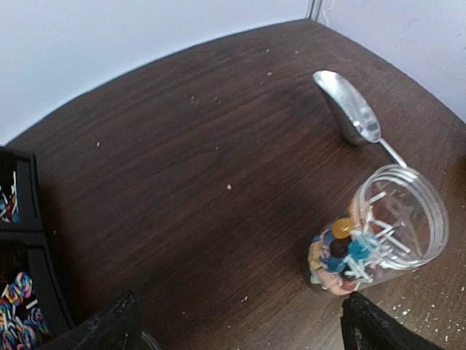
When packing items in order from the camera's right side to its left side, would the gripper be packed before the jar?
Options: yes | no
no
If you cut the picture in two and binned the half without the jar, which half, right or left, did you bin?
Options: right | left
left
